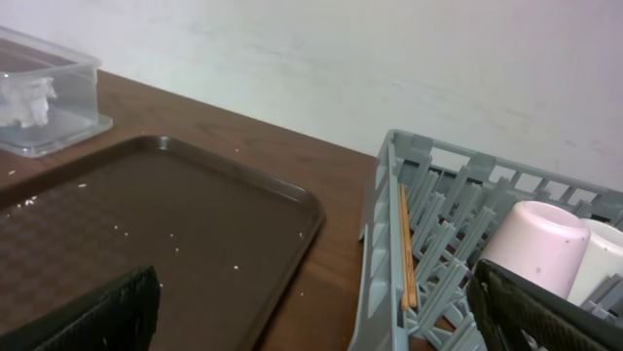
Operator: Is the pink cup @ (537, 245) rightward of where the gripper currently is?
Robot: Yes
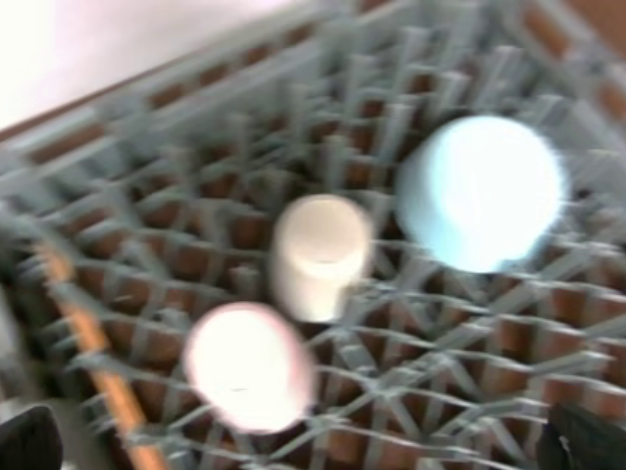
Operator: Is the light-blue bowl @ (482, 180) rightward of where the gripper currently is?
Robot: Yes
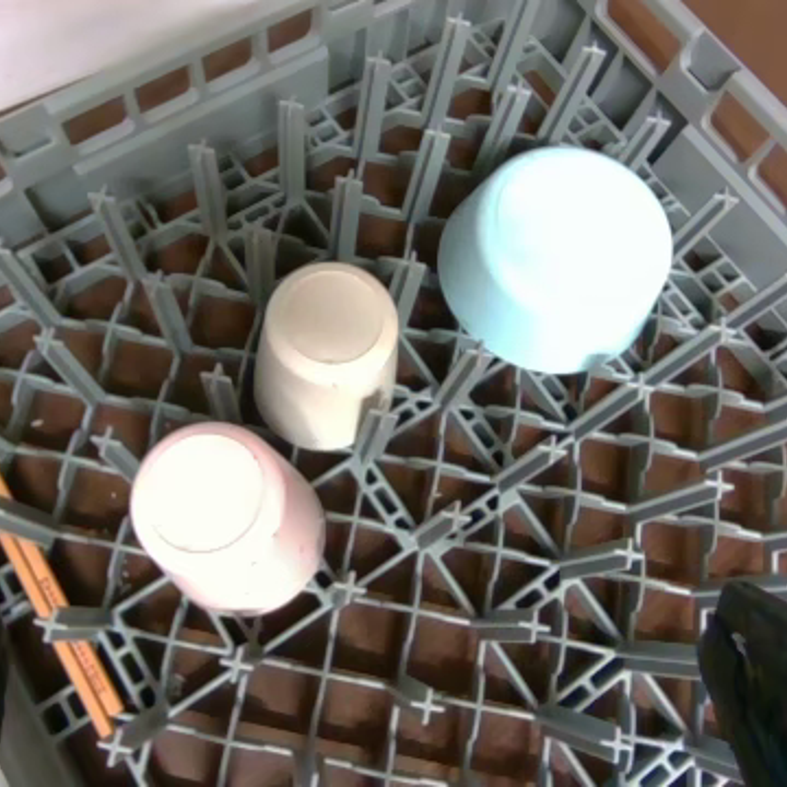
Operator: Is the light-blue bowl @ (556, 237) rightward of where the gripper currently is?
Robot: Yes
